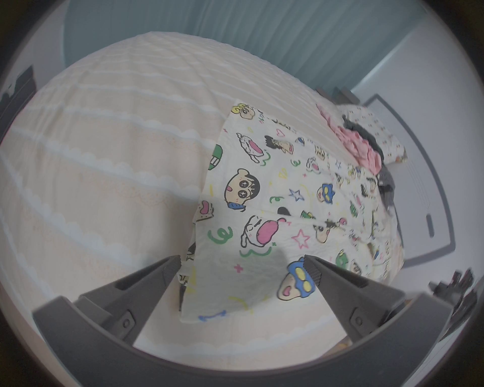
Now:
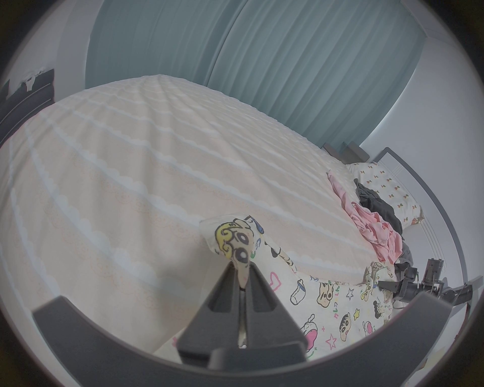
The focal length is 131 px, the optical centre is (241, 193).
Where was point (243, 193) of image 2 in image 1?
[257, 95]
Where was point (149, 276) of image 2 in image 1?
[222, 114]
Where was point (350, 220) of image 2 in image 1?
[334, 134]
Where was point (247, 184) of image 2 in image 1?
[258, 92]
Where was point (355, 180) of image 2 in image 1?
[343, 116]
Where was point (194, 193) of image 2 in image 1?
[231, 90]
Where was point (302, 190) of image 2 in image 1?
[294, 104]
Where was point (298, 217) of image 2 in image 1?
[293, 114]
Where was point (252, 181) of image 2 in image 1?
[261, 92]
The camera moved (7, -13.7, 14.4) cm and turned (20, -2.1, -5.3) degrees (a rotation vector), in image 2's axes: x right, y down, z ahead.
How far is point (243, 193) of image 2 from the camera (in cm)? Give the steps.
Same point in image 1: (257, 95)
Lens distortion: too large to triangulate
Depth ≈ 21.8 cm
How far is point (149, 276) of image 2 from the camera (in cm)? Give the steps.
Same point in image 1: (222, 114)
Lens distortion: too large to triangulate
Depth ≈ 9.2 cm
